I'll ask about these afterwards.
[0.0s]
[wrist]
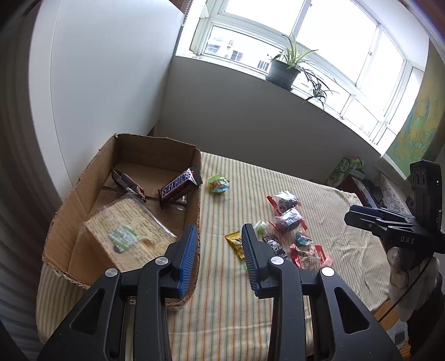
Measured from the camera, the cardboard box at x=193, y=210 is 22cm away.
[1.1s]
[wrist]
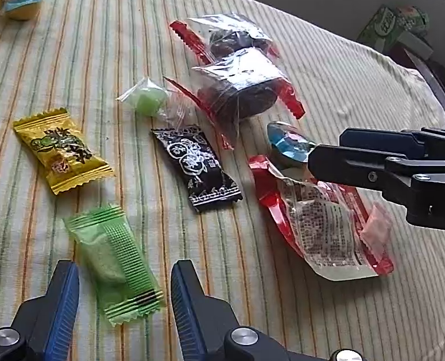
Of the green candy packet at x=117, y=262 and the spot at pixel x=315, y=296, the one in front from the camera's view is the green candy packet at x=117, y=262.
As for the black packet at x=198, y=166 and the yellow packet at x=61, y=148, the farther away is the black packet.
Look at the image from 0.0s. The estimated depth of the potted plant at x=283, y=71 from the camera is 60cm.
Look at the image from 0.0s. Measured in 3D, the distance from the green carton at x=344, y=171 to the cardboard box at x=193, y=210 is 106cm.
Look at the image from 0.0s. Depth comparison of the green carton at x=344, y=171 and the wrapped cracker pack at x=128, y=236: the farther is the green carton.
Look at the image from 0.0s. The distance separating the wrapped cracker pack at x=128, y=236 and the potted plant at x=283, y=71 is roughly 81cm.
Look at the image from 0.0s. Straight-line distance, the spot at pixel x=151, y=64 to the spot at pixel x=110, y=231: 48cm.
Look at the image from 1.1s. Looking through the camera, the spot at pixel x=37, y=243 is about 12cm away.
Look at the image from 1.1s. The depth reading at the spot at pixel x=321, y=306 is 17cm.
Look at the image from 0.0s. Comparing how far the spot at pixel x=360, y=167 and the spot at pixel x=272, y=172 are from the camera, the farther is the spot at pixel x=360, y=167.
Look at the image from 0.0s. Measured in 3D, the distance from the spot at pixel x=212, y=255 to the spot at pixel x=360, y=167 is 111cm.
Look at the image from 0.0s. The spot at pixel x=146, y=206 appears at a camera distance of 25cm.
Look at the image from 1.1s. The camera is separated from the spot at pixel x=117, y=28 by 21cm.
